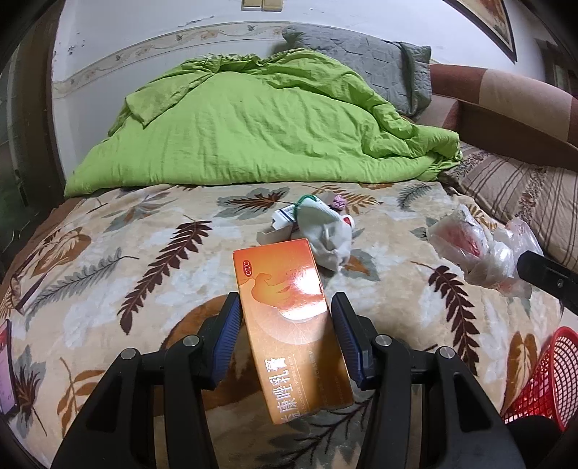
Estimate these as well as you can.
I'm trying to figure out if point (424, 167) or point (111, 253) is closer to the camera. Which? Tell me briefly.
=> Point (111, 253), it seems.
Is it more than 1m from the camera to point (158, 166)?
=> no
What's the range from the camera to point (412, 136) in metres? Tell me briefly.
=> Maybe 0.552m.
